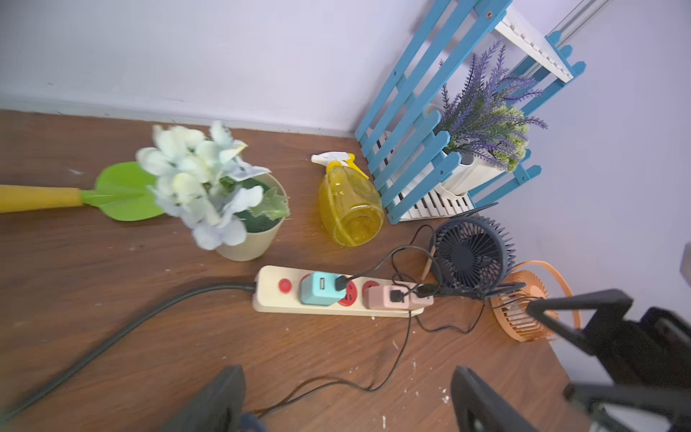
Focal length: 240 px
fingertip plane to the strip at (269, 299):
152 mm
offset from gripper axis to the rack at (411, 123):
right 113 mm, up 51 mm
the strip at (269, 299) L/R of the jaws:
left
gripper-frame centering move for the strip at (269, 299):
left 87 mm, down 105 mm
